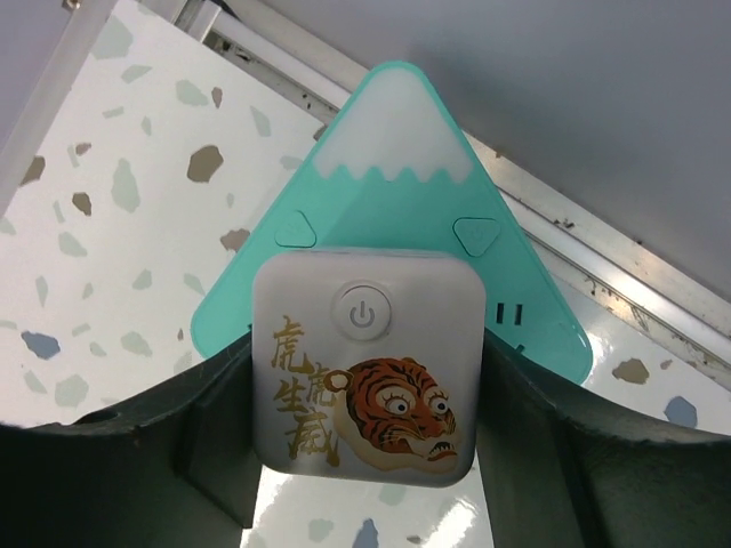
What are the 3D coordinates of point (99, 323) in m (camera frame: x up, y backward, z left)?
(-0.021, -0.216, 0.133)

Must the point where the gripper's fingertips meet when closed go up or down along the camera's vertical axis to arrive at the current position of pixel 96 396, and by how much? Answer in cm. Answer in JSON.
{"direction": "down", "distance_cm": 3.9}

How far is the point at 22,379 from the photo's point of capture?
22.3cm

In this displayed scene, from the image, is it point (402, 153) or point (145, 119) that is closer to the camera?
point (402, 153)

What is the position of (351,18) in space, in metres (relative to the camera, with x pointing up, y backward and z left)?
(0.112, -0.191, 0.010)

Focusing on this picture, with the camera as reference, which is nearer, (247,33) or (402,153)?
(402,153)

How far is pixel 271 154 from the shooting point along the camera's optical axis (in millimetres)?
199

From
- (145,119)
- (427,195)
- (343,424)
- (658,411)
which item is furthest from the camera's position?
(145,119)

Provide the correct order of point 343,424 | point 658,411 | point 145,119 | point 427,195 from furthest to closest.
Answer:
point 145,119
point 658,411
point 427,195
point 343,424

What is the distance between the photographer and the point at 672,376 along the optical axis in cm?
18.3

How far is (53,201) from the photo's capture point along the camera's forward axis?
0.215m

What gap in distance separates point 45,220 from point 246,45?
13.0 cm

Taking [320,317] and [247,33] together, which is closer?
[320,317]

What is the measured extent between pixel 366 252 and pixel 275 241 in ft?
0.164

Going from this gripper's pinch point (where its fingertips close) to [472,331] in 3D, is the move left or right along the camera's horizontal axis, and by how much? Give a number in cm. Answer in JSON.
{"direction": "right", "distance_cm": 2.3}

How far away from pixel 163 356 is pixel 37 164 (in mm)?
112

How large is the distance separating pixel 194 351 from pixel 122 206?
76 millimetres

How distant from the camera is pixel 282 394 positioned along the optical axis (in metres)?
0.088

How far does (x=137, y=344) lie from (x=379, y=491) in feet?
0.437

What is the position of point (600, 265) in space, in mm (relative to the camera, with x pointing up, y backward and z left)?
(7, -196, -99)

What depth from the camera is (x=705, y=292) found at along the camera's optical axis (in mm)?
213

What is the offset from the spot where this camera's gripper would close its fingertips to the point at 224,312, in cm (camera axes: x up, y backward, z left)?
(0.7, -0.8, 5.1)

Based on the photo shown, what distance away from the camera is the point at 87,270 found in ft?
0.705

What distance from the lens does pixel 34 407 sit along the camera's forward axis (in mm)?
224

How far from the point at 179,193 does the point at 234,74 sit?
0.193ft

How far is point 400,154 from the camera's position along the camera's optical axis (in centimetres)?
14.6

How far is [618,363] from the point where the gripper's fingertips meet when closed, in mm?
110
